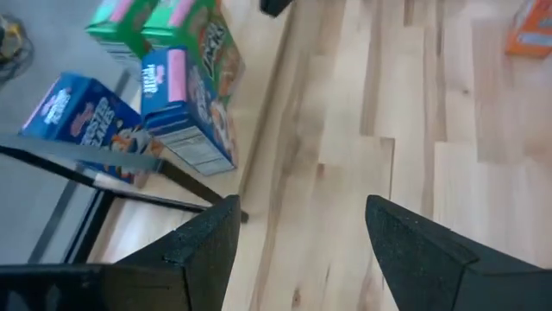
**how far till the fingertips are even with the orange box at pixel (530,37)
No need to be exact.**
0.26 m

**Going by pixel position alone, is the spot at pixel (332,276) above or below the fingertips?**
Below

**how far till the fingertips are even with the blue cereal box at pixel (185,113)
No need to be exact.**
0.12 m

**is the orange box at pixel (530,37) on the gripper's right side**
Yes

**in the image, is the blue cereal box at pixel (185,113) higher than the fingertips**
Yes

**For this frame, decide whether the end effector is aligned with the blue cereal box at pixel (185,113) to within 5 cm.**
No

